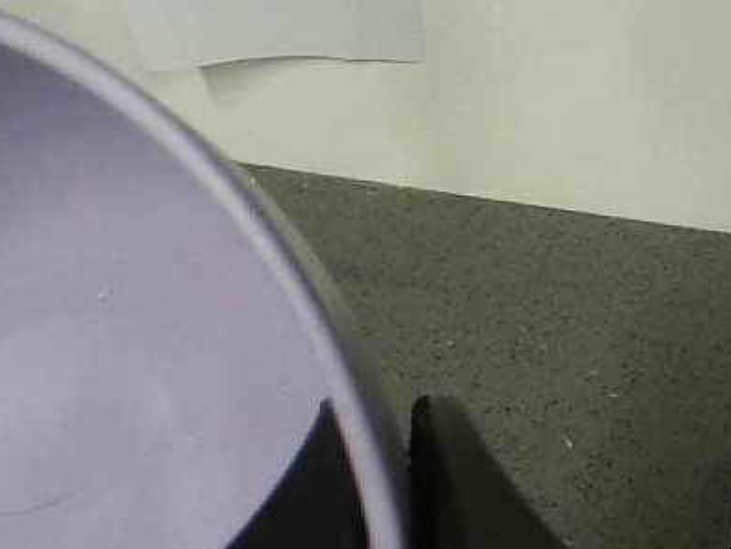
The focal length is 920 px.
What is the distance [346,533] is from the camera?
0.279ft

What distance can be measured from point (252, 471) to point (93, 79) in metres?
0.062

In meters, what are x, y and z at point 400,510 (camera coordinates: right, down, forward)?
(0.004, 0.024, 0.094)

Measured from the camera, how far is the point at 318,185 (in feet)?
2.516

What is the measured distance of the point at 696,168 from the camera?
2.036 ft

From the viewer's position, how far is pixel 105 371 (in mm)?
150

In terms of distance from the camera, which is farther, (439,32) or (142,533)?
(439,32)

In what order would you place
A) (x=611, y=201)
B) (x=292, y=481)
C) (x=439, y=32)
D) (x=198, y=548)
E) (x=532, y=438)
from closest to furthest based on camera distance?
(x=292, y=481) < (x=198, y=548) < (x=532, y=438) < (x=439, y=32) < (x=611, y=201)

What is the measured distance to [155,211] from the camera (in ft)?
0.436

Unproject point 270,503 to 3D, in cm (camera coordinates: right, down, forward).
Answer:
(-0.9, 2.2, 9.1)

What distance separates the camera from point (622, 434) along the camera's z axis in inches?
21.35

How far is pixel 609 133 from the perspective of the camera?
24.78 inches

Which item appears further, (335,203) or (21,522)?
(335,203)

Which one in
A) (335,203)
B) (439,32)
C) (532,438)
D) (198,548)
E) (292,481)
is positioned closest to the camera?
(292,481)

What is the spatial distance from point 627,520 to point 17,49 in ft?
1.505

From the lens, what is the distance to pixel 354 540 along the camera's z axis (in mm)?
84

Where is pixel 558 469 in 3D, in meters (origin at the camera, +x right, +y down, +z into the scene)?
(0.111, 0.112, 0.532)

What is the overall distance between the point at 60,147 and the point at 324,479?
0.218ft

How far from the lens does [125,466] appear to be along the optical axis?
0.151m

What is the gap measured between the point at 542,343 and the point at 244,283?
49.2 cm

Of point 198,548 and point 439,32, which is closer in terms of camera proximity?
point 198,548

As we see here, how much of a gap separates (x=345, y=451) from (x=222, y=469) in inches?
1.86
